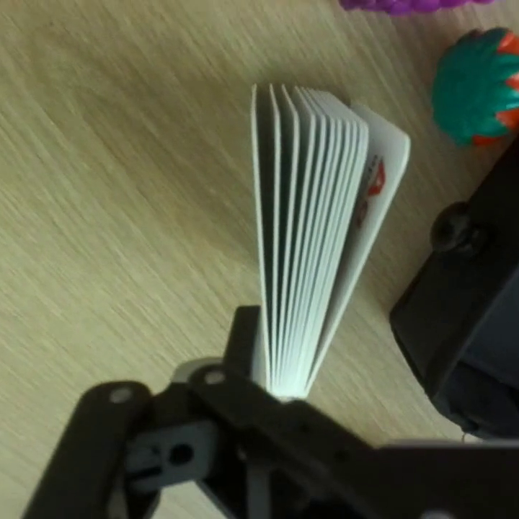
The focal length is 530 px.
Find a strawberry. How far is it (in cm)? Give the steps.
Location: (490, 88)
Edge pixels: (457, 39), (508, 132)
Size in pixels = sqrt((508 - 457)^2 + (132 - 39)^2) = 106 px
Physical size ≈ 4.2 cm
Depth = focal length * physical size / size in pixels = 530 * 4.2 / 106 = 21.0 cm
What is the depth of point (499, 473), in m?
0.089
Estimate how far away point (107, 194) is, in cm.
24.5
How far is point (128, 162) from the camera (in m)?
0.240
